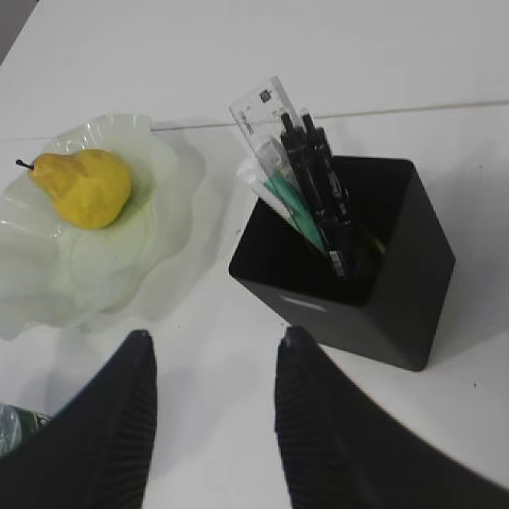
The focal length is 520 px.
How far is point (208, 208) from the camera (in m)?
0.431
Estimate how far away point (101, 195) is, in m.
0.450
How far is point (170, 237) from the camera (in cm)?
43.4
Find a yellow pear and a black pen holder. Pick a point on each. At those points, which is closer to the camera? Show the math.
Yellow pear: at (86, 182), depth ≈ 44.5 cm
Black pen holder: at (381, 317), depth ≈ 22.1 cm
Compare the depths: 22.1 < 44.5
Closer to the camera: black pen holder
